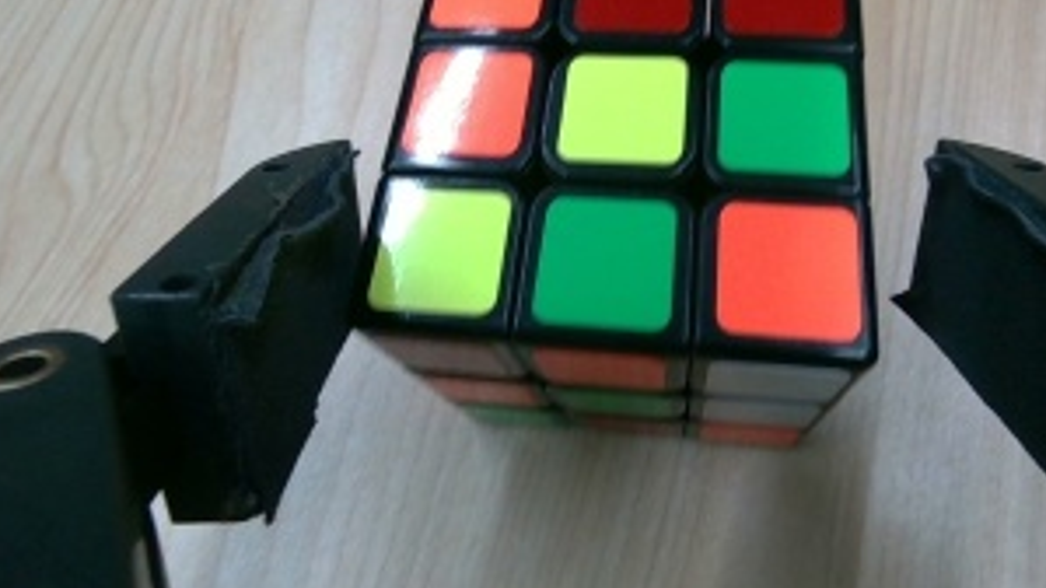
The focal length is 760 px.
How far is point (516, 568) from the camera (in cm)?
12.1
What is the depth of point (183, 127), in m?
0.166
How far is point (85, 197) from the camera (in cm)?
16.0
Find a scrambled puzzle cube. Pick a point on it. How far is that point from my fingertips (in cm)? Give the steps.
Where the fingertips would meet: pixel (621, 174), depth ≈ 10.8 cm
Scrambled puzzle cube: pixel (617, 257), depth ≈ 7.6 cm
Forward = object depth - fingertip depth = 7.6 - 10.8 = -3.2 cm
Right of the fingertips ≈ -0.2 cm
Down from the fingertips ≈ 1.0 cm
Straight-line distance = sqrt(forward^2 + right^2 + down^2) = sqrt((-3.2)^2 + (-0.2)^2 + 1.0^2) = 3.4 cm
